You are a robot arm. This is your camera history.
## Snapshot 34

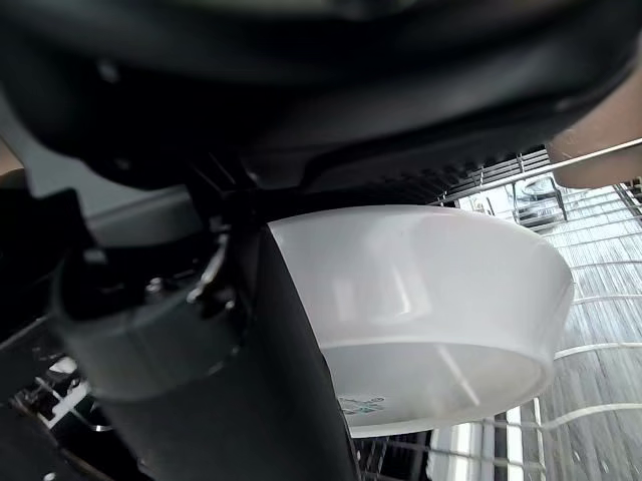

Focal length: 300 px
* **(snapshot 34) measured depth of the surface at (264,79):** 4.3 cm
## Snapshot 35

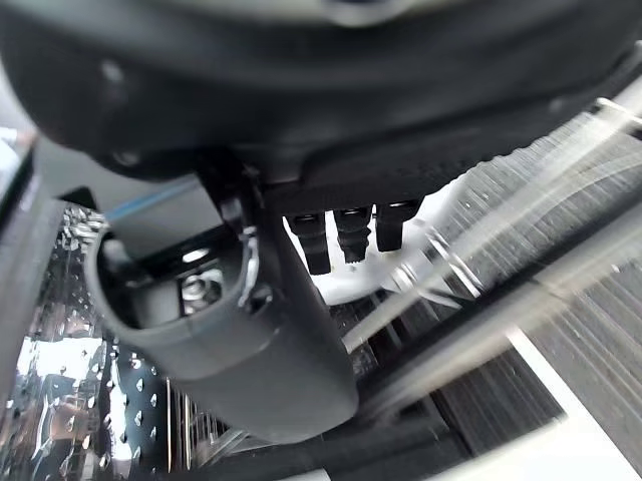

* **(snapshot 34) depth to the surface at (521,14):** 3.9 cm
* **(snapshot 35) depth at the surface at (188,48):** 4.0 cm
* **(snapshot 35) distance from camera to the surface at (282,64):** 4.3 cm
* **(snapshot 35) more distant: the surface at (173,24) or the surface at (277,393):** The surface at (277,393)
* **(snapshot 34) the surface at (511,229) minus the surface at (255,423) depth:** 5.0 cm
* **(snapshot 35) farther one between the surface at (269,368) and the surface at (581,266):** The surface at (581,266)
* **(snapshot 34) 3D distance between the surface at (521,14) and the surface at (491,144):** 2.4 cm
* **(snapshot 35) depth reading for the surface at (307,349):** 7.5 cm
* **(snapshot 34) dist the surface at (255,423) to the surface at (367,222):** 6.6 cm
